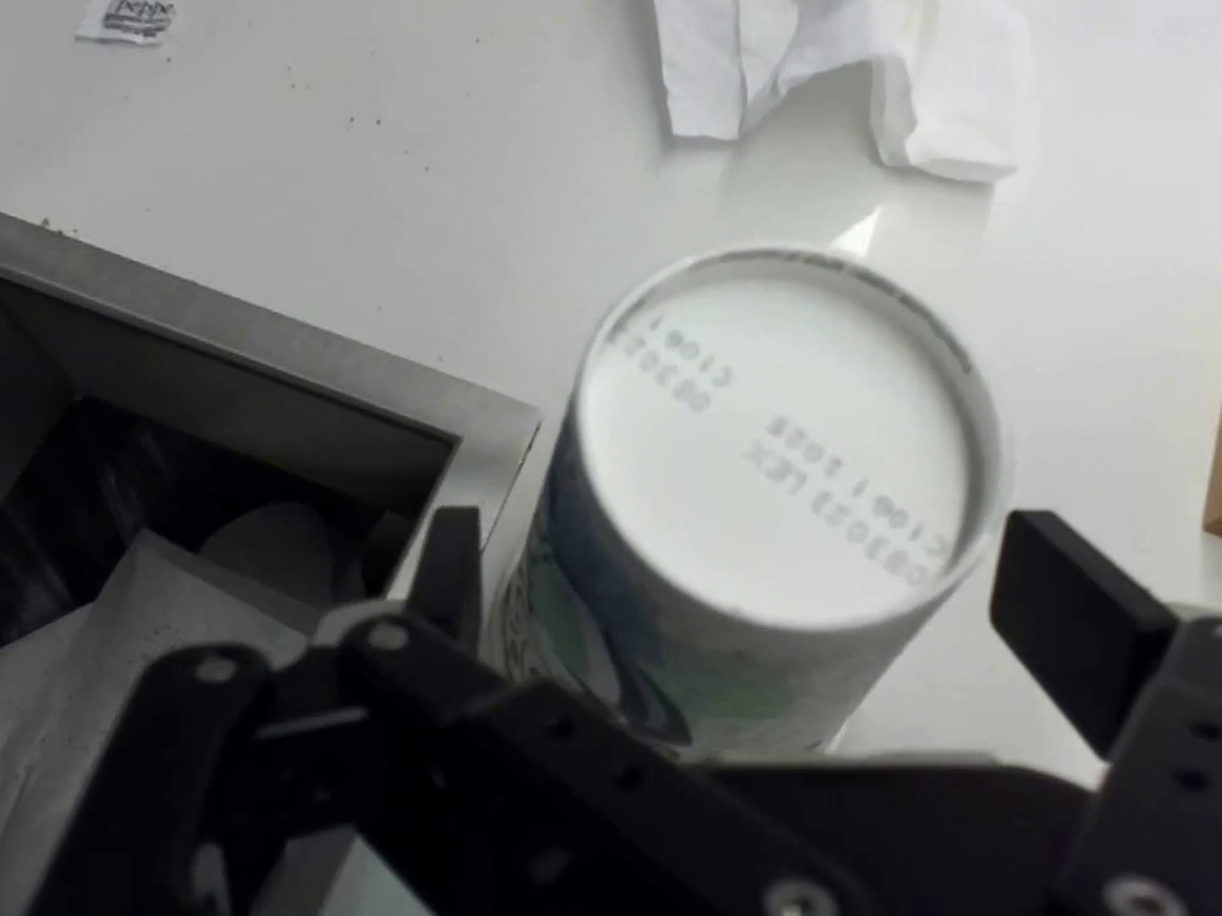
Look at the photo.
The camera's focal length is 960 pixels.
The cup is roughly 0.057 m across.
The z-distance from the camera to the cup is 0.130 m.
